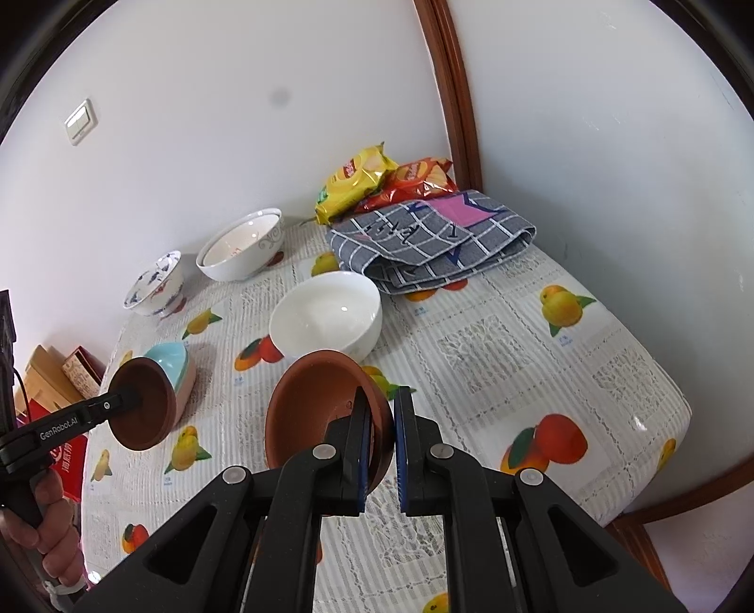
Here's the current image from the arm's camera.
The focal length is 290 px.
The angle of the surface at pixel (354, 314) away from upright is 41 deg.
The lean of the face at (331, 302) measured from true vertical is 46 deg.
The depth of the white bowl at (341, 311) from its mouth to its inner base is 48 millimetres.
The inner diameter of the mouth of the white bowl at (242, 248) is 183 millimetres.
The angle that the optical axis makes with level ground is 43 deg.
